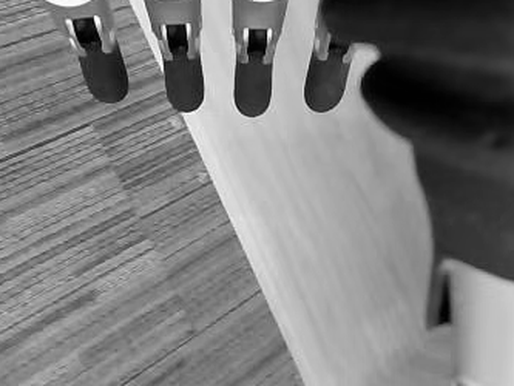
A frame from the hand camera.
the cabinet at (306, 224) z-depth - 65.6 cm
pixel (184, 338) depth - 63.6 cm
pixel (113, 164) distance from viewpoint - 59.7 cm
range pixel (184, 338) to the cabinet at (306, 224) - 22.9 cm
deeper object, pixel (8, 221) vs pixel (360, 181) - pixel (360, 181)
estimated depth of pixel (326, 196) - 67.1 cm
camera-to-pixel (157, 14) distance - 13.6 cm
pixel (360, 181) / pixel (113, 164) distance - 35.3 cm
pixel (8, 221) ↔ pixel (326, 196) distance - 41.2 cm
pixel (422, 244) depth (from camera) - 75.5 cm
